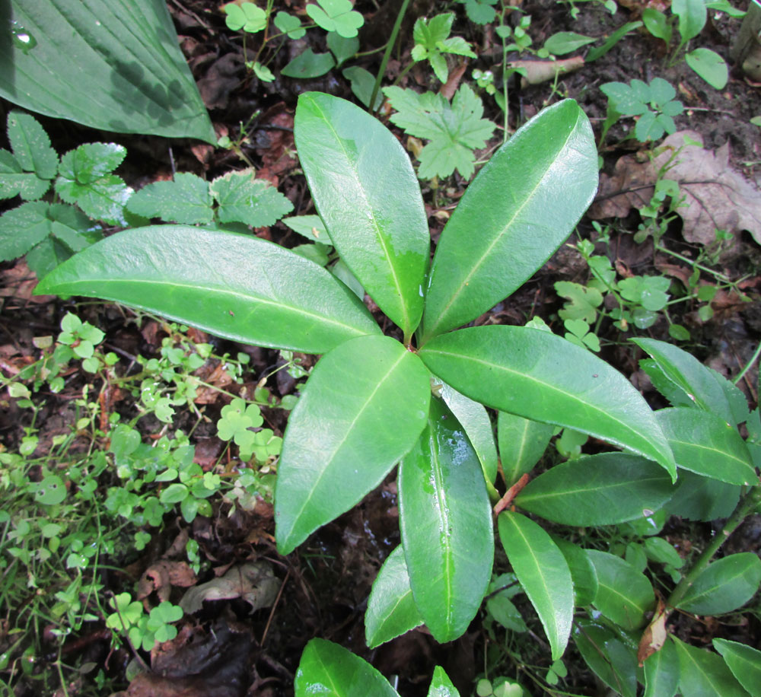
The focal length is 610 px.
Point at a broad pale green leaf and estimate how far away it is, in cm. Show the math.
Location: (219, 286)
Endpoints: (58, 268), (374, 323)
Span in the image = sqrt((374 - 58)**2 + (323 - 268)**2) = 321 px
Actual span ~ 8.4 cm
Distance from the camera = focal length * actual span / span in the image = 610 * 8.4 / 321 = 16.0 cm
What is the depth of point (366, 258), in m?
0.178
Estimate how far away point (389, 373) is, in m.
0.159
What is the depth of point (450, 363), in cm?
16.9
